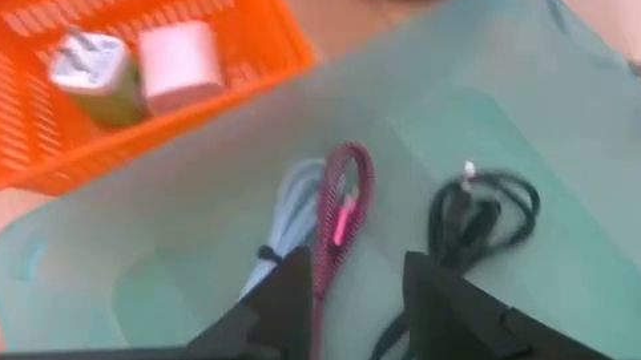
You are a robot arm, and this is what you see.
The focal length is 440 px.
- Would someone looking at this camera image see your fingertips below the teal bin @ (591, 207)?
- yes
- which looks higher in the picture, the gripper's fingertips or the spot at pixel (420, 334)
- the gripper's fingertips
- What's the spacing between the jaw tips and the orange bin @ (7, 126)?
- around 20.0 cm
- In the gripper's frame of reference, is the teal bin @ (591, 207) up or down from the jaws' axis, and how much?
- down by 2.6 cm
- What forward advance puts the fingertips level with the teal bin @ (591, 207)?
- around 12.1 cm
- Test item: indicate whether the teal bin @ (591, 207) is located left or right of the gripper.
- right
